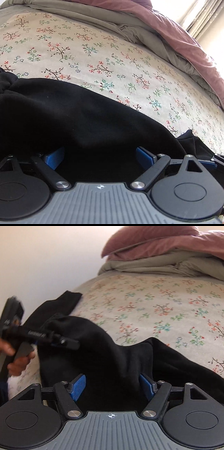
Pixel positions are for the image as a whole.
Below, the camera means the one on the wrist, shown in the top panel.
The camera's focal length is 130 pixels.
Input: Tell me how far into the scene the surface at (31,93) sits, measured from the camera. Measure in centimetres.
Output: 10.0
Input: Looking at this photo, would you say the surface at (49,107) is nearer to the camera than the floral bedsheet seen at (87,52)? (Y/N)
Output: Y
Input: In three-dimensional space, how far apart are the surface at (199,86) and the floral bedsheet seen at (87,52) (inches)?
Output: 27.5
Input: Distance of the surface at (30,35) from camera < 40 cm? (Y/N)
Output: Y
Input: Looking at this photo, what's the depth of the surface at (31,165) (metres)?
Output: 0.074
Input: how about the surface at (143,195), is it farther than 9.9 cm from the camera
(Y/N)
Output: N
